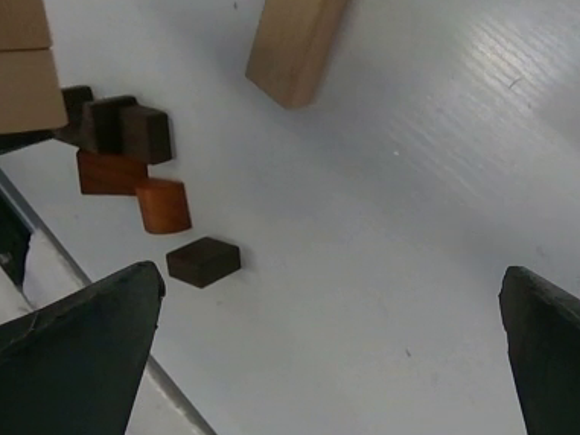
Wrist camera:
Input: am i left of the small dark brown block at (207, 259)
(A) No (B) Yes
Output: A
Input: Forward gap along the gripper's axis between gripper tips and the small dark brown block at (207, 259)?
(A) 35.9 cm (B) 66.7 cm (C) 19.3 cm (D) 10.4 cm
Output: D
